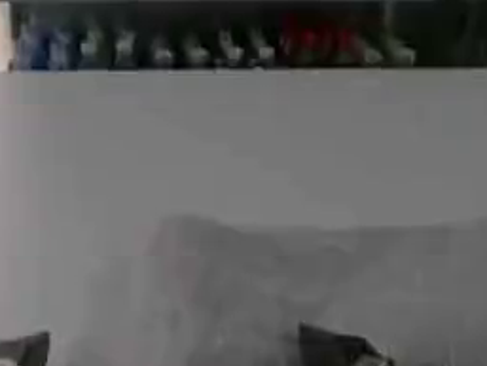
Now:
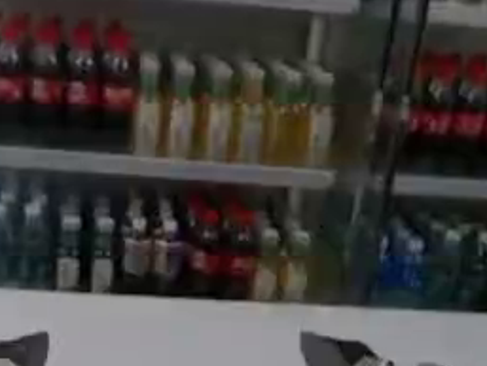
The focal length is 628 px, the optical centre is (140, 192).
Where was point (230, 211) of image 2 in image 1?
[327, 35]
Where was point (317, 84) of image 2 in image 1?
out of view
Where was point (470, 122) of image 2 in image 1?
out of view
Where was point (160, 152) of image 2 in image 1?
out of view
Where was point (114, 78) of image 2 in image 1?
out of view
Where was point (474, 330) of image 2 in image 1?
out of view
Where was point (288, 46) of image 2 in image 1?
out of view
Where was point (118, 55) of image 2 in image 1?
out of view
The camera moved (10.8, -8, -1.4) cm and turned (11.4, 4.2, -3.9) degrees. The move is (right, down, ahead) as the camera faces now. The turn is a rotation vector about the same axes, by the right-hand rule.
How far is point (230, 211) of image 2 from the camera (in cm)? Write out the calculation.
In image 1: (327, 35)
Lens distortion: small
Corrected for the turn = (327, 35) rotated by (-11.4, -4.2, 3.9) degrees = (279, 176)
Parallax in x = 279 − 230 = 49 px
Pixels from centre = 279 − 140 = 139 px
Depth = (focal length × move right − pixels from centre × move ahead) ÷ parallax = (628 × 10.8 − 139 × (-1.4)) ÷ 49 = (6782.4 − (-194.6)) ÷ 49 = 6977 ÷ 49 = 142.4 cm
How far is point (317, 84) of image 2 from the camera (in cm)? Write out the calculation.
In image 1: out of view, so can't triangulate
Estimated depth ≈ 128.7 cm
